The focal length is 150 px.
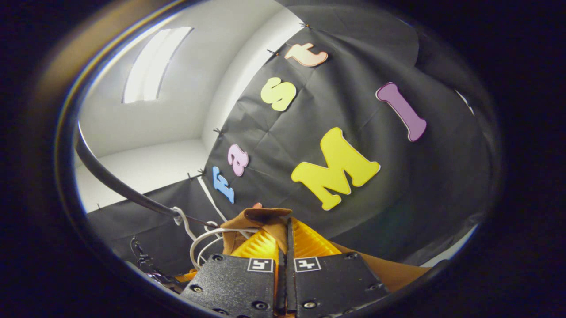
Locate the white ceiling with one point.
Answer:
[146, 110]

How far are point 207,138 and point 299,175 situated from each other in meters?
1.890

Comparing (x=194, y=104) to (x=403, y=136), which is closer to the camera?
(x=403, y=136)

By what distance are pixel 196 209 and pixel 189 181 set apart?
0.331 meters

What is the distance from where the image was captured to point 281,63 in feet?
2.353

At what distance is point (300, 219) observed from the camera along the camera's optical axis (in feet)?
2.371

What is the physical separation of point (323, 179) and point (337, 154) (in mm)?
145

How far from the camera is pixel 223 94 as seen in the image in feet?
5.210

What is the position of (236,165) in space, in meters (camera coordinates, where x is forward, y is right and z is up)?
(0.989, -0.347, -0.025)

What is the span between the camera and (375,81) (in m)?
0.428

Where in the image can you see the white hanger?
(203, 243)

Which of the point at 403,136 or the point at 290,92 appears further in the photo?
the point at 290,92

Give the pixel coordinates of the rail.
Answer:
(115,185)

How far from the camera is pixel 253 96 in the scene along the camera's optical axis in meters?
0.868

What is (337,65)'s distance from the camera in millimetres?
511

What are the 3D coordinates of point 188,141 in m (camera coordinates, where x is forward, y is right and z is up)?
(2.115, -1.728, 0.433)

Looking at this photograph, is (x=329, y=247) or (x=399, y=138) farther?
(x=399, y=138)

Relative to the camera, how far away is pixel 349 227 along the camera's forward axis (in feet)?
1.881

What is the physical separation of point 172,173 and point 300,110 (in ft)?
6.690

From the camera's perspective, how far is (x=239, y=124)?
953 mm
